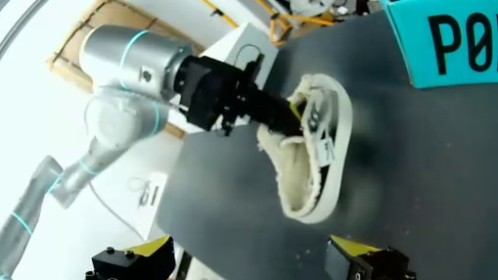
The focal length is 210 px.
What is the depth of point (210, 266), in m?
0.411
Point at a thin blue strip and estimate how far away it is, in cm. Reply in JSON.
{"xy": [141, 32], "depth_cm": 22.8}
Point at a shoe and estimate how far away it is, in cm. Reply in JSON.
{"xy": [313, 153], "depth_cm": 24.7}
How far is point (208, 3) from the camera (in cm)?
116.8
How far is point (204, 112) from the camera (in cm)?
21.8
